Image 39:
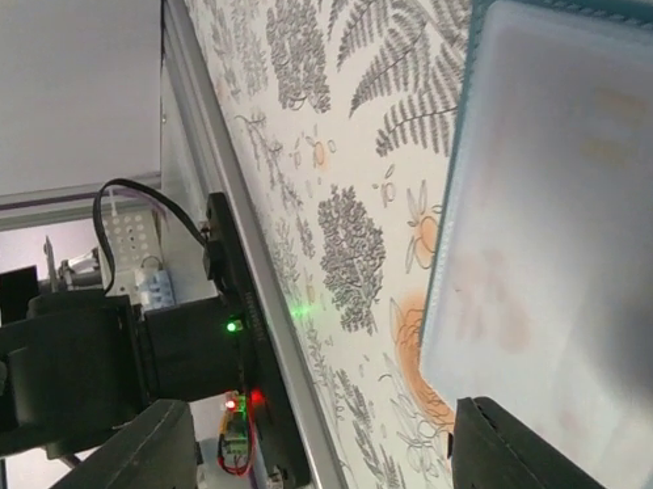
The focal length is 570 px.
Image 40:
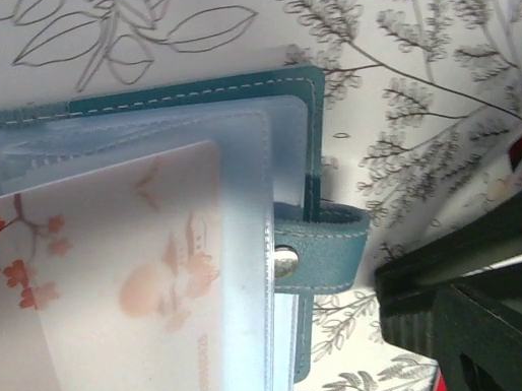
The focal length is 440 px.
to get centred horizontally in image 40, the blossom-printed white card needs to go right.
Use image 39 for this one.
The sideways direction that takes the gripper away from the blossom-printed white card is left.
